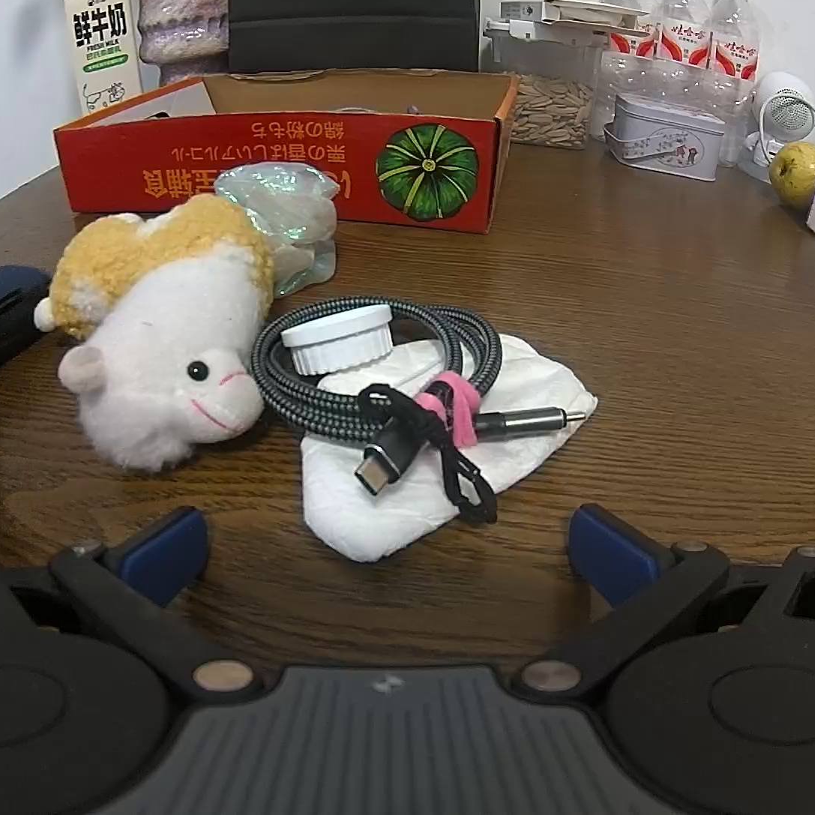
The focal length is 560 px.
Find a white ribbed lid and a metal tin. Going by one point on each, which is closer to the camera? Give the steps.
White ribbed lid: at (340, 340), depth ≈ 19.1 cm
Metal tin: at (666, 133), depth ≈ 43.2 cm
Depths: 19.1 < 43.2
Closer to the camera: white ribbed lid
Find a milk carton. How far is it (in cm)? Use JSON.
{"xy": [104, 36], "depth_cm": 45.0}
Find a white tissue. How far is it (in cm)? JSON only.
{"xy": [509, 411], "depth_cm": 18.0}
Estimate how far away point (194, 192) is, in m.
0.341
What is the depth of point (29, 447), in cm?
17.9
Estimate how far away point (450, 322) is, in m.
0.204
